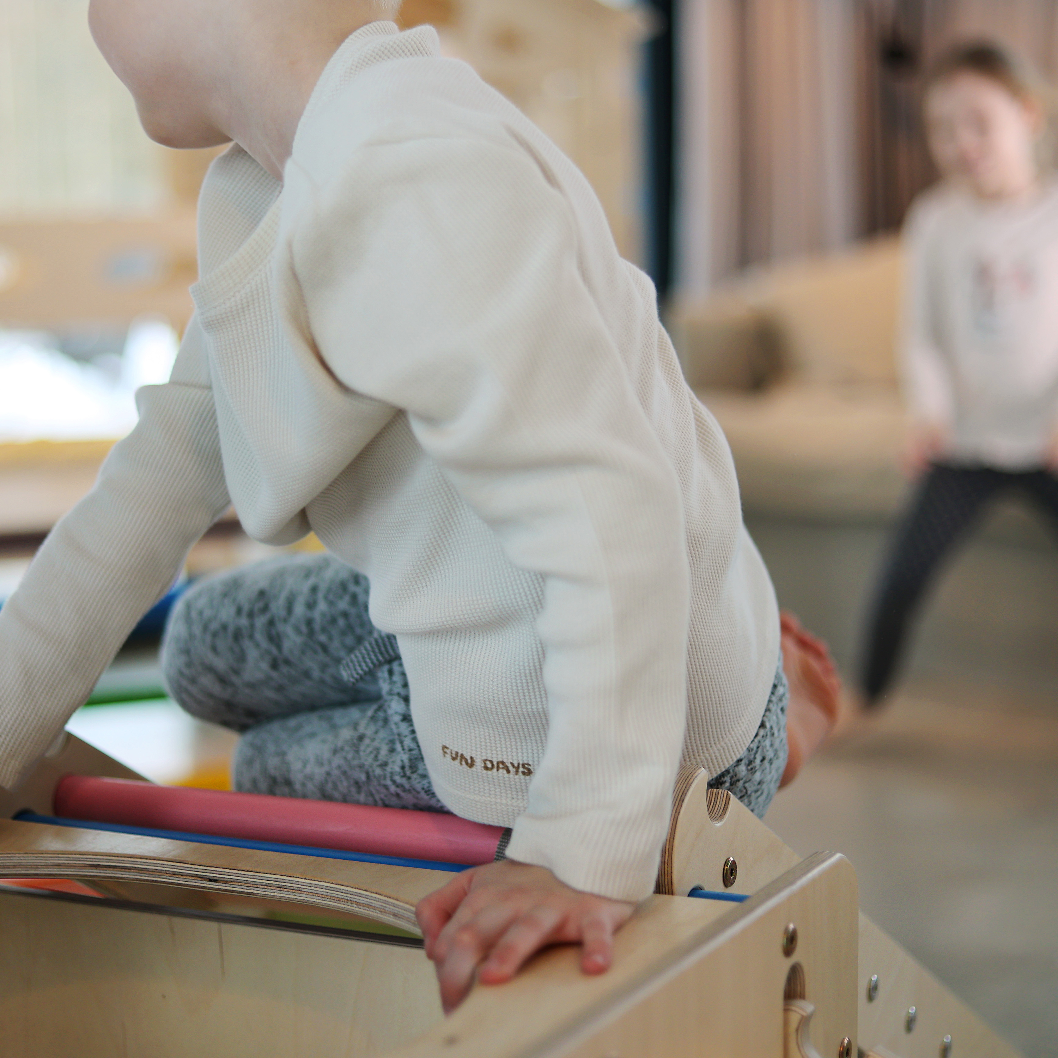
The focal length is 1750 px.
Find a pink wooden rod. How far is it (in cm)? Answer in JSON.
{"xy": [277, 820], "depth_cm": 70.3}
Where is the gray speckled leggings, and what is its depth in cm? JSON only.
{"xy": [340, 690], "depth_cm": 78.1}
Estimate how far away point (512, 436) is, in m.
0.562
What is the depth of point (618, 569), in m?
0.564
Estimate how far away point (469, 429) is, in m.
0.565
